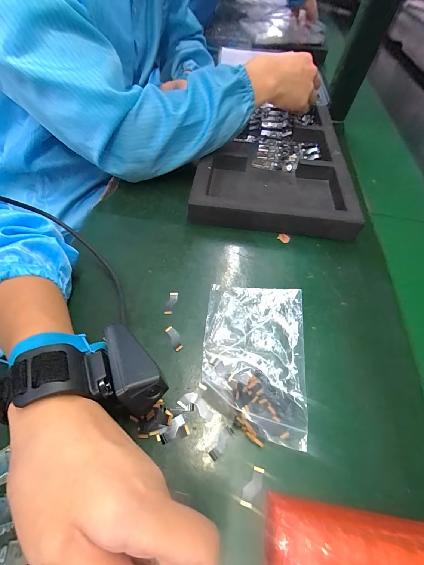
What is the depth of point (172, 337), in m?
0.27
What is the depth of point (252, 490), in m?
0.20
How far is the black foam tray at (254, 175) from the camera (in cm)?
45.9
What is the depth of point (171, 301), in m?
0.29
